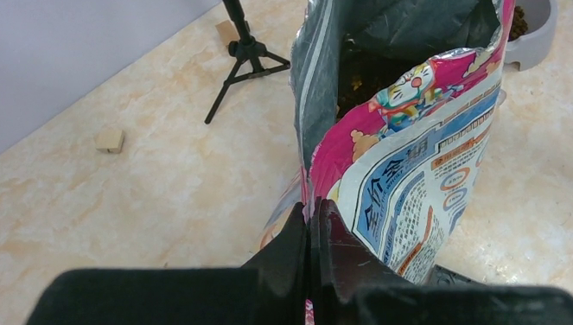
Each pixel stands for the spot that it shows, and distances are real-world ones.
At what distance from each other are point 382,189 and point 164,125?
437 millimetres

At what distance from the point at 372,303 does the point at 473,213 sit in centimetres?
45.0

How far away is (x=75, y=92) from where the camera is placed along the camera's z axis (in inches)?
23.89

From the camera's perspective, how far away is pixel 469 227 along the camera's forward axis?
42.0 cm

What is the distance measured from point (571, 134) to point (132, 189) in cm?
58.1

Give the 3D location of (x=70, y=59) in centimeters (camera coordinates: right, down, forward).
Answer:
(-31.5, -15.2, 56.9)

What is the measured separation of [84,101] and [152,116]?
12.7 centimetres

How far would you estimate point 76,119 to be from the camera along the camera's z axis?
598 mm

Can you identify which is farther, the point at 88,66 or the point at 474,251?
the point at 88,66

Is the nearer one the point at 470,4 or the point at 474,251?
the point at 470,4

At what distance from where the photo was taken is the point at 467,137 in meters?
0.210

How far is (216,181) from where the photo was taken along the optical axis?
0.507 metres

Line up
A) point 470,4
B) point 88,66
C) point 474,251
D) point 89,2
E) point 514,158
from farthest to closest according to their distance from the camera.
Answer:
point 88,66
point 89,2
point 514,158
point 474,251
point 470,4

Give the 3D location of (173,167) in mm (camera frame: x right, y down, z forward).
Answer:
(-155, 6, 529)

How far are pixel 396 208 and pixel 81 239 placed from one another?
0.445m

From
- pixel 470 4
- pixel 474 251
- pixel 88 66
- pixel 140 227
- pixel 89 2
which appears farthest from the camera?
pixel 88 66

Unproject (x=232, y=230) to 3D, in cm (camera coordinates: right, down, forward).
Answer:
(-6.7, 8.4, 47.3)

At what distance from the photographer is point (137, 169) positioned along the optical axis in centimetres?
53.7

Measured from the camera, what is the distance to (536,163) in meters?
0.437

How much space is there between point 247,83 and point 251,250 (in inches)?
9.98

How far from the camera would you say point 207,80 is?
0.586m

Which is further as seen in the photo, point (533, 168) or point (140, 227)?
point (140, 227)

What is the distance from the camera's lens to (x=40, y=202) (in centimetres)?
54.2
